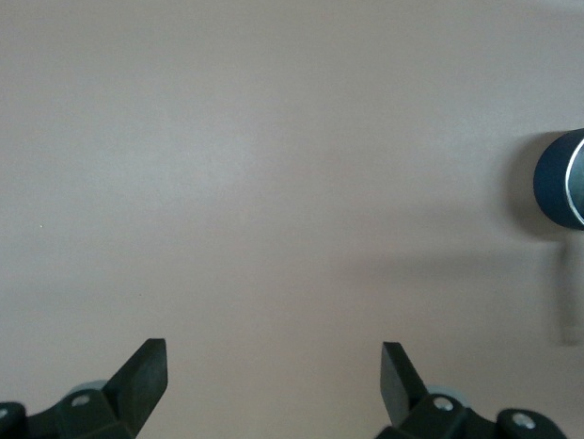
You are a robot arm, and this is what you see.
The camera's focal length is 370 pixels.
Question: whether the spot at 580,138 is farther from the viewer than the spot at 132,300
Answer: Nope.

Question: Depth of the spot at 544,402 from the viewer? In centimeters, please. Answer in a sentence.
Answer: The estimated depth of the spot at 544,402 from the camera is 60.8 centimeters.

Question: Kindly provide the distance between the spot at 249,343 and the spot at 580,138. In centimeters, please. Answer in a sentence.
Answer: The segment joining the spot at 249,343 and the spot at 580,138 has a length of 59.3 centimeters.

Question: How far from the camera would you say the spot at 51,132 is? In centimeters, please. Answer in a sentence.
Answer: From the look of it, the spot at 51,132 is 61.7 centimeters from the camera.

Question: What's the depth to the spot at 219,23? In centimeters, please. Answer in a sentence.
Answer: From the look of it, the spot at 219,23 is 58.5 centimeters from the camera.

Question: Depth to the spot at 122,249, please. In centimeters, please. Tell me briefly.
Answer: The spot at 122,249 is at a depth of 62.8 centimeters.

